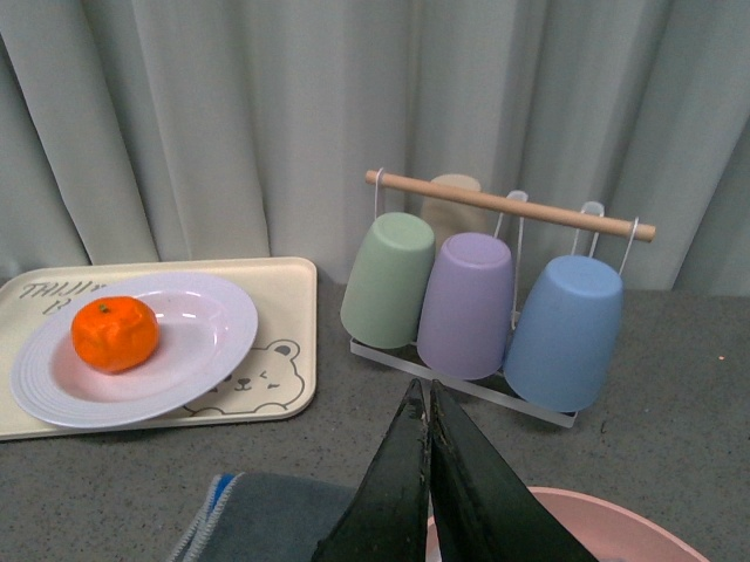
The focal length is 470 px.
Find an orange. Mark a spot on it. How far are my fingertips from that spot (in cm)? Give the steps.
Where the fingertips would meet: pixel (412, 391), depth ≈ 10.0 cm
Orange: pixel (115, 328), depth ≈ 43.7 cm
Ahead = object depth - fingertip depth = 43.7 - 10.0 = 33.7 cm
Right of the fingertips ≈ -25.3 cm
Down from the fingertips ≈ 1.7 cm
Total distance = √(ahead² + right² + down²) = √(33.7² + (-25.3)² + 1.7²) = 42.2 cm
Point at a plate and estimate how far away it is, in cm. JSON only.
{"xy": [206, 316], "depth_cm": 53.3}
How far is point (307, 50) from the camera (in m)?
0.465
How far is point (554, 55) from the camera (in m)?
0.505
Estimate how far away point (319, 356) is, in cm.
49.8
